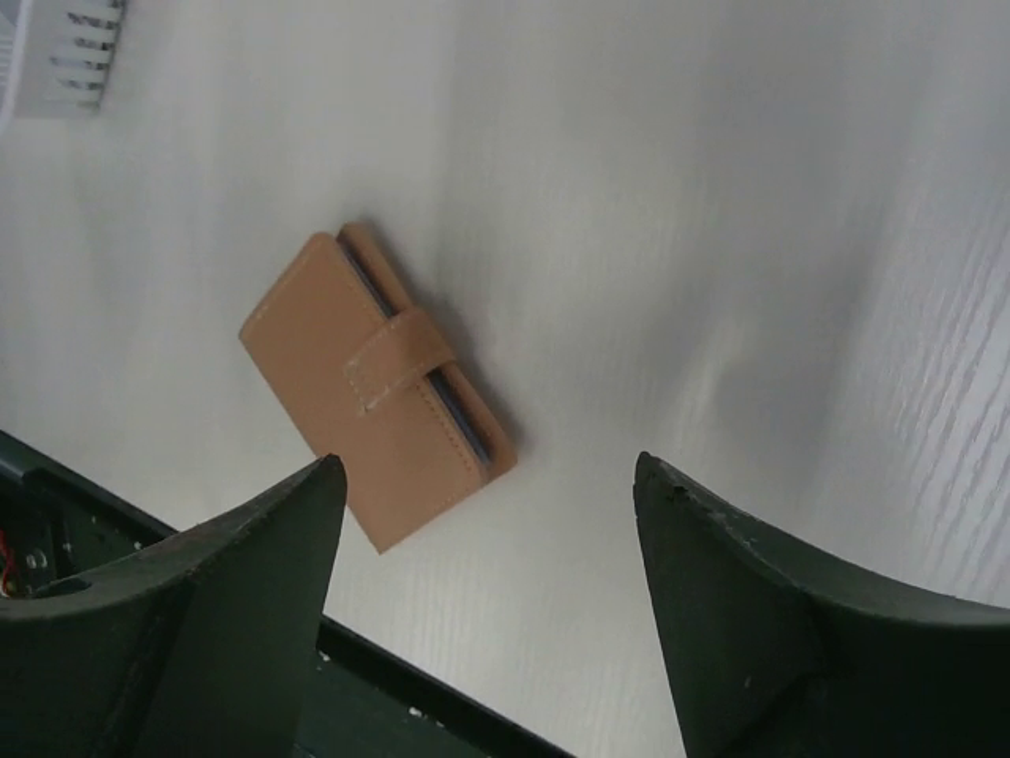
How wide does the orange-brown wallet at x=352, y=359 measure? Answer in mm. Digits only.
103
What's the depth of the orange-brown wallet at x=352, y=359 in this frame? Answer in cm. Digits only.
21.6
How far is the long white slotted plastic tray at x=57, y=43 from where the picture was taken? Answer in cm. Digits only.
24.7
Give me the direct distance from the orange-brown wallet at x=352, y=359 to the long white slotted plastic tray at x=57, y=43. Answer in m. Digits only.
0.184
